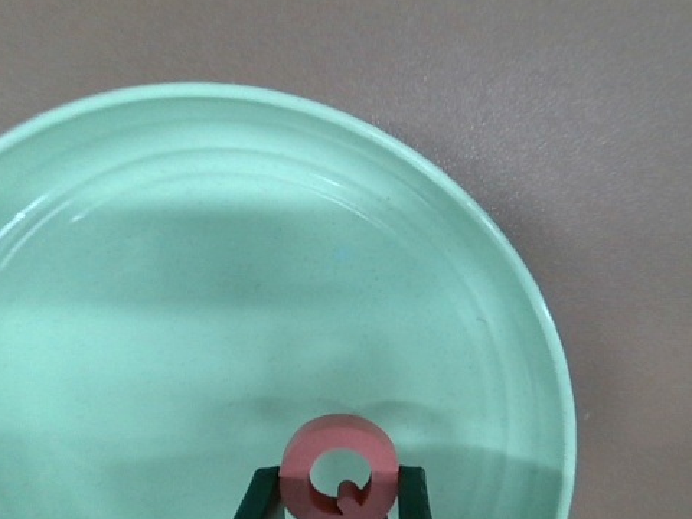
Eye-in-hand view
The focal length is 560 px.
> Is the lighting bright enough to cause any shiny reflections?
Yes, there are bright glints near the left side of the plate's curved edge.
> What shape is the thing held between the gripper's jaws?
Like the letter Q
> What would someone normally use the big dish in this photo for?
It is normally used for holding or serving food.
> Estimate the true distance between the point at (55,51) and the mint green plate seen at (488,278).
138 mm
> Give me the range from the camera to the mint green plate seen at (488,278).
152 mm
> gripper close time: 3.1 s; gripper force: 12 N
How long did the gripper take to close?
3.1 s
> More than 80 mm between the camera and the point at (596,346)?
yep
